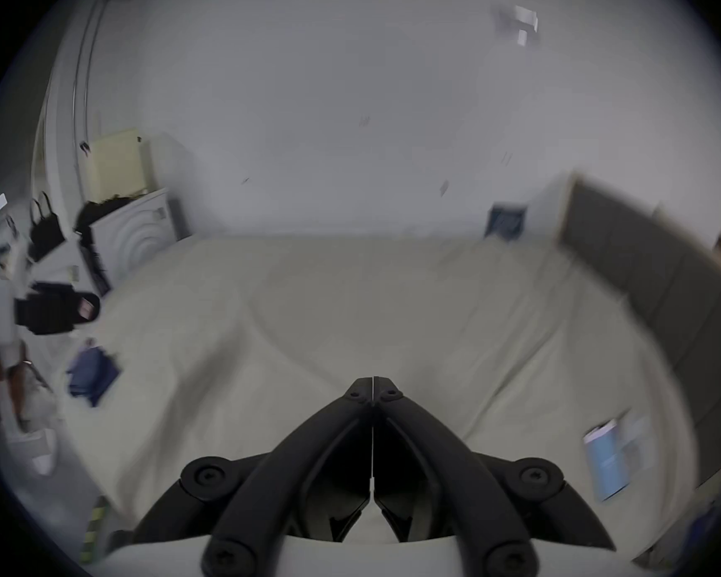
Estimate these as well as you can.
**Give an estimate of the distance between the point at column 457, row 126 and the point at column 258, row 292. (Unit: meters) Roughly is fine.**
Roughly 0.99 m

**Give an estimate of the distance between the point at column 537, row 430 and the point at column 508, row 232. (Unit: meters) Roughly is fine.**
Roughly 0.95 m

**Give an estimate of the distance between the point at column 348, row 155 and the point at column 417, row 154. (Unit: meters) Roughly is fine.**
Roughly 0.30 m

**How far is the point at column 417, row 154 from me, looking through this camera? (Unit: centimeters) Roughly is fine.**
Roughly 89 cm

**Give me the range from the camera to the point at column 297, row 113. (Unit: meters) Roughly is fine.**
Roughly 0.87 m

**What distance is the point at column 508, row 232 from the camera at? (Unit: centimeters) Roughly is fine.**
Roughly 97 cm

